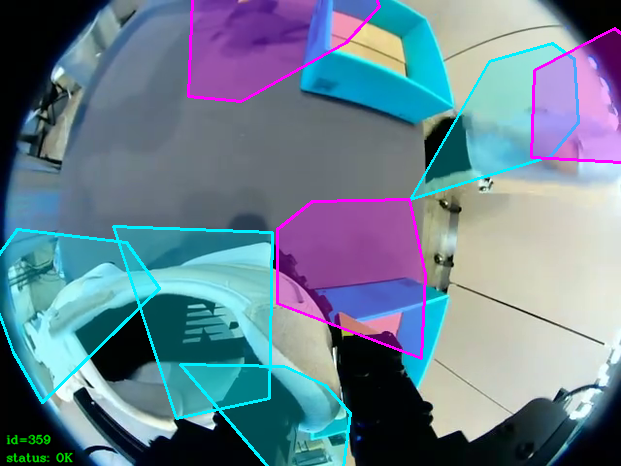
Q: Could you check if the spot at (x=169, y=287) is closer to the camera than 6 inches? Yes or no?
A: yes
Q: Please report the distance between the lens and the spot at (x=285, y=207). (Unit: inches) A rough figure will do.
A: 14
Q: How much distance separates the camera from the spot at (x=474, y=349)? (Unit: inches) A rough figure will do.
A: 47
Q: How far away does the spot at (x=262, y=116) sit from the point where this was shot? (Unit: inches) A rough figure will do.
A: 13
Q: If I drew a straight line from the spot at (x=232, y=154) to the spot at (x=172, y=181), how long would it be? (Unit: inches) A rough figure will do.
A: 5
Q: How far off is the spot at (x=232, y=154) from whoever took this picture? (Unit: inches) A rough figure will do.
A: 12
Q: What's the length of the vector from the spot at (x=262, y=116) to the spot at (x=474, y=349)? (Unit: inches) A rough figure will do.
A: 80
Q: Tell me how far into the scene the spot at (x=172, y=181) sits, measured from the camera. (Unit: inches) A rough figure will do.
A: 11
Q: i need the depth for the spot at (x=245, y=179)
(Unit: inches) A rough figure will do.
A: 13
